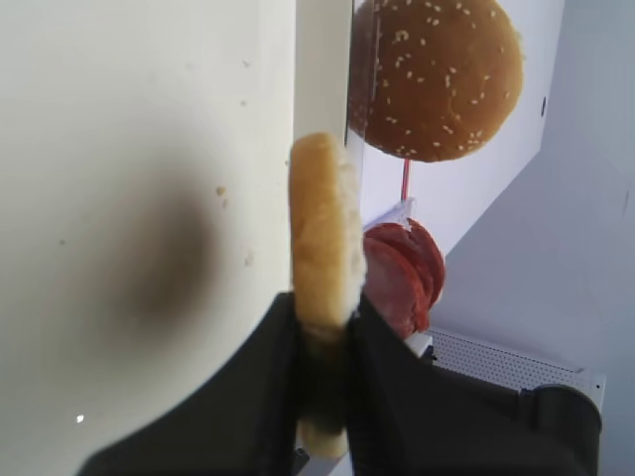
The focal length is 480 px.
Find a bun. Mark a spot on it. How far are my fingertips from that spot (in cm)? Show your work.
Where the fingertips would meet: pixel (322, 327), depth ≈ 12.1 cm
Bun: pixel (446, 71), depth ≈ 22.2 cm
Ahead = object depth - fingertip depth = 22.2 - 12.1 = 10.1 cm
Right of the fingertips ≈ 5.7 cm
Down from the fingertips ≈ -9.3 cm
Distance = √(ahead² + right² + down²) = √(10.1² + 5.7² + (-9.3)²) = 14.9 cm
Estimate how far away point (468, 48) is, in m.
0.222
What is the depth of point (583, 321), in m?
1.637
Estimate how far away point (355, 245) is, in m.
0.101
